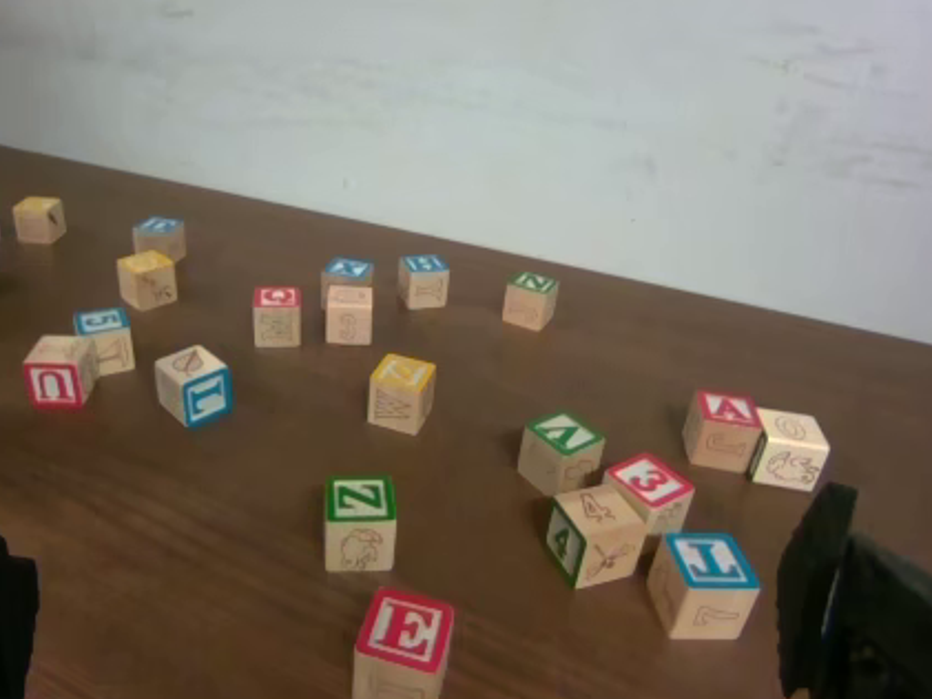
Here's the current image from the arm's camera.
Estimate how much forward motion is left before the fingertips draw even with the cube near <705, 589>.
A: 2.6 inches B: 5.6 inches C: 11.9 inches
B
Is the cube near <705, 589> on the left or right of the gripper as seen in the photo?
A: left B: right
B
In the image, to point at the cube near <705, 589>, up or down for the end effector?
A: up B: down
B
